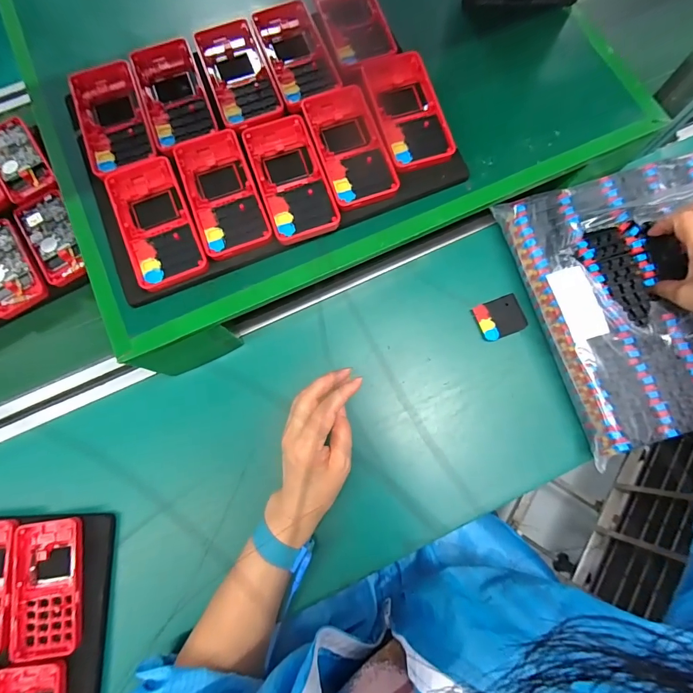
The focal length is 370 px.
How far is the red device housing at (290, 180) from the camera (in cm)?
35.8
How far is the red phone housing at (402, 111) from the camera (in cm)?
36.9
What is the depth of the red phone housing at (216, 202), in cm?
35.2
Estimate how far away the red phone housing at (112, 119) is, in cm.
37.3
